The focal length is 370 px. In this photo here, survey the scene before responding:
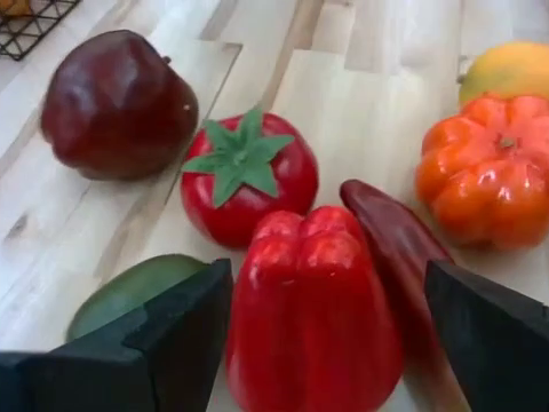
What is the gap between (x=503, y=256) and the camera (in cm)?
19.3

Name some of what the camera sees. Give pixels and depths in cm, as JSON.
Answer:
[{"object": "yellow-orange toy lemon", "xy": [528, 73], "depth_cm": 19.6}, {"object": "glossy red toy bell pepper", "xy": [317, 309], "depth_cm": 11.9}, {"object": "green oval toy fruit", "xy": [132, 292], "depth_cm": 15.5}, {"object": "long dark-red chilli", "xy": [399, 254], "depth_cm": 16.5}, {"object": "green leafy cap", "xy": [247, 174], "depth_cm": 16.1}, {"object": "orange ribbed toy pumpkin", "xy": [506, 169], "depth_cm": 15.5}]

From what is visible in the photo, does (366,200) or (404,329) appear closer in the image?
(404,329)

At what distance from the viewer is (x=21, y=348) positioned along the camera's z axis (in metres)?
0.192

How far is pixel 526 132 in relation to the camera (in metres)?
0.159

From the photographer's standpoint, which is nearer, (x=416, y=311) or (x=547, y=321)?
(x=547, y=321)

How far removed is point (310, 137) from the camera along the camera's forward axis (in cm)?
25.3

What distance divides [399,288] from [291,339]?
0.061m

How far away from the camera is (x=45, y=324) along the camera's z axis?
0.198 m

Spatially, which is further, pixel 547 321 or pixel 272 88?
pixel 272 88

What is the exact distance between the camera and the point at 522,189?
151 mm

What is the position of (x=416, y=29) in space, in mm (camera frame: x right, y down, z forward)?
(122, -152, 311)

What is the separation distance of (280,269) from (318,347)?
29 millimetres

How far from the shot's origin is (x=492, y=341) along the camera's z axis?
7.2 centimetres

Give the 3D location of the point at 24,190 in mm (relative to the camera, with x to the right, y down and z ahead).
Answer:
(-162, -10, 249)

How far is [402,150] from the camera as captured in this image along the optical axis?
24.0 centimetres

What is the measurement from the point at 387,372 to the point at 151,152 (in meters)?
0.168

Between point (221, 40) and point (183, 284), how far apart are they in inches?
11.20
